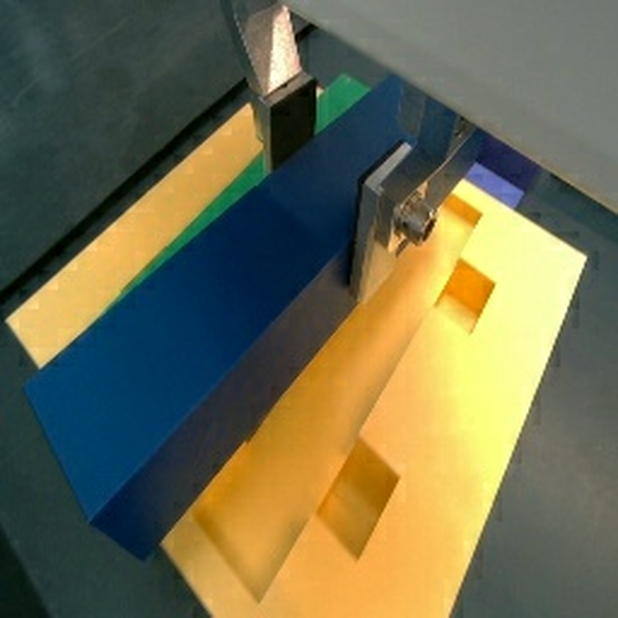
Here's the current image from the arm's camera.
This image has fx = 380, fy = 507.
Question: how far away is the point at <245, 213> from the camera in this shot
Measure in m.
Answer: 0.125

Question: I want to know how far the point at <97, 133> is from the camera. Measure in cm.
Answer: 30.0

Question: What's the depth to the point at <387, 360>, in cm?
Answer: 20.1

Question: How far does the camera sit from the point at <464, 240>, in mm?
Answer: 236

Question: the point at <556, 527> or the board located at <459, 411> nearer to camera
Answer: board located at <459, 411>

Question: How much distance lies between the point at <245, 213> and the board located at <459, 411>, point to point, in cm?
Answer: 12.3

